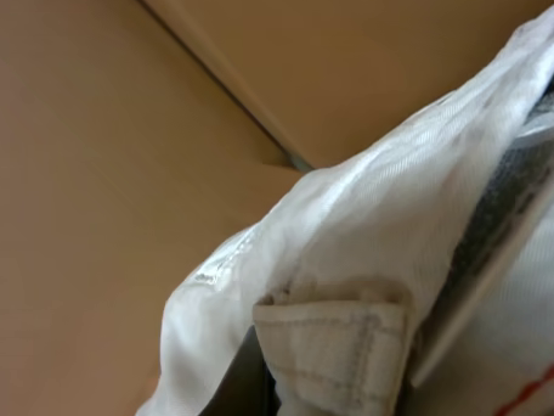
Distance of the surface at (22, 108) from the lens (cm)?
36.1 cm
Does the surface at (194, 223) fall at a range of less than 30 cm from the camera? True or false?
False
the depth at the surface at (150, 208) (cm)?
42.9 cm
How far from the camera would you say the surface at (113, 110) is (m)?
0.394 m
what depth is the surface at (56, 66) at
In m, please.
0.366 m
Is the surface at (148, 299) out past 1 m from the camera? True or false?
False
